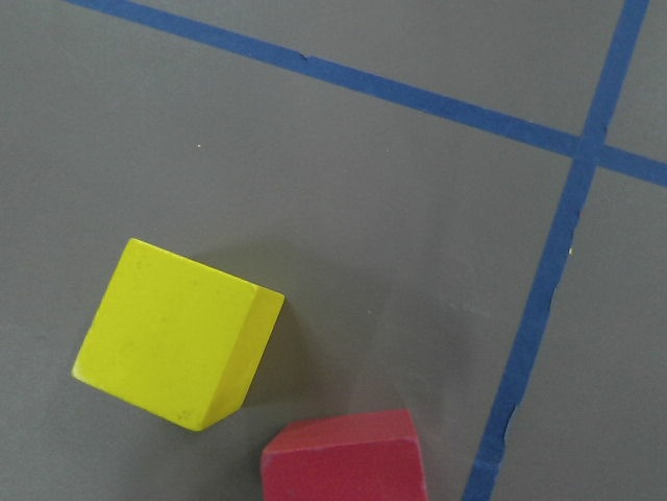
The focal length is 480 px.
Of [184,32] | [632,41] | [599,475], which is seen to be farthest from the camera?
[184,32]

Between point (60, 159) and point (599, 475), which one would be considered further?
point (60, 159)

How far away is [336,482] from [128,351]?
0.078 meters

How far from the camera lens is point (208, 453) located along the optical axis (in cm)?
20.1

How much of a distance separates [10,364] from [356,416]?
157mm

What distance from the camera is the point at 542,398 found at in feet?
0.627

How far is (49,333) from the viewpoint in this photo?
21.7cm

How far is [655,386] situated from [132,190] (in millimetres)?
235

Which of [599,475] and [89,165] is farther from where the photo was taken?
[89,165]

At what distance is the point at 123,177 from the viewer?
0.738 feet

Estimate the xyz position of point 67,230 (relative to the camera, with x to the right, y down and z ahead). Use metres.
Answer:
(-0.123, -0.010, 0.224)

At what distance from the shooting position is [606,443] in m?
0.186

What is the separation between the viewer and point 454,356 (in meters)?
0.197

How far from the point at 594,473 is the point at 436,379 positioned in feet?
0.224

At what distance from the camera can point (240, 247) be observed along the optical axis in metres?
0.214

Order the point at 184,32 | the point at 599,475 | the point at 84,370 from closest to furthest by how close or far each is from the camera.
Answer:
1. the point at 84,370
2. the point at 599,475
3. the point at 184,32

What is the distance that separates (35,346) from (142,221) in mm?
73

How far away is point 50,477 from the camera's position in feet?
0.678

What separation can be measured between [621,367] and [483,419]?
5.8cm

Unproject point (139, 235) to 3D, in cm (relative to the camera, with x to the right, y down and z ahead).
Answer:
(-8.8, -0.8, 22.0)

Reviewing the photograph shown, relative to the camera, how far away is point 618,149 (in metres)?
0.203

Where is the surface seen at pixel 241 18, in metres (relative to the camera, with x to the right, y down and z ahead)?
(-0.044, -0.112, 0.232)

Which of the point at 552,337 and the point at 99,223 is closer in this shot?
the point at 552,337
